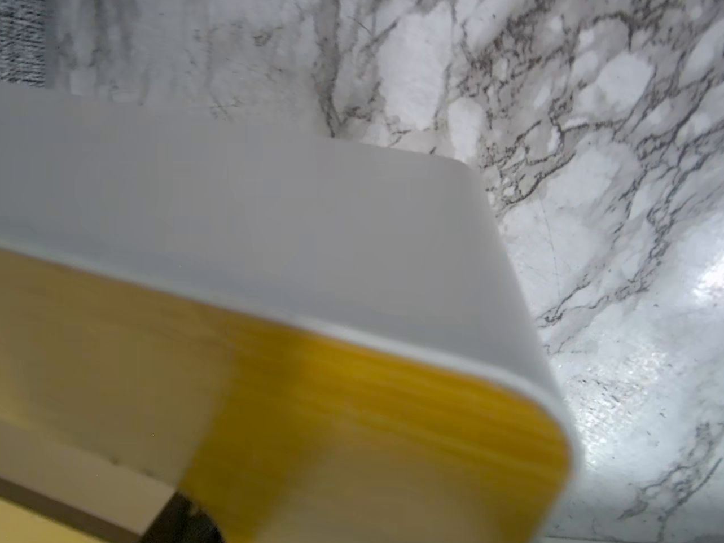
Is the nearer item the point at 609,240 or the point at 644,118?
the point at 644,118

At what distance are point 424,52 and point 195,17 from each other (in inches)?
5.96

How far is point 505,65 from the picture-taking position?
198 mm

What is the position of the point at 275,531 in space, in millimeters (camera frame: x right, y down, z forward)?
(-14, 39, 61)

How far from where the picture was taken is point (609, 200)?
20.5cm

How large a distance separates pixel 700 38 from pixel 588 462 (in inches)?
8.83

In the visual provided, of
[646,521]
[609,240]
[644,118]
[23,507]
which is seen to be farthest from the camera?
[646,521]

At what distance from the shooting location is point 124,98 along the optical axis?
0.267 metres

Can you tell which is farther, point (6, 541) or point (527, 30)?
point (527, 30)

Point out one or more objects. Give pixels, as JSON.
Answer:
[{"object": "bamboo-lidded tissue box", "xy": [222, 309]}]

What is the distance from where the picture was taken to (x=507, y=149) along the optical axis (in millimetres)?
210

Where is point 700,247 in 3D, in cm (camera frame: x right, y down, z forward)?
(16.9, -1.2, 20.1)

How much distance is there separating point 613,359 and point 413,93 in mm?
183

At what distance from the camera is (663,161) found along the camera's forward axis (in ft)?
0.634

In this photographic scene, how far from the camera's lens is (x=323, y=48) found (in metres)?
0.219

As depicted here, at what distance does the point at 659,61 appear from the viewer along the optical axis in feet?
0.595

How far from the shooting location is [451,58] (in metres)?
0.204

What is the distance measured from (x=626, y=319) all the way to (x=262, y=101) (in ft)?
0.813
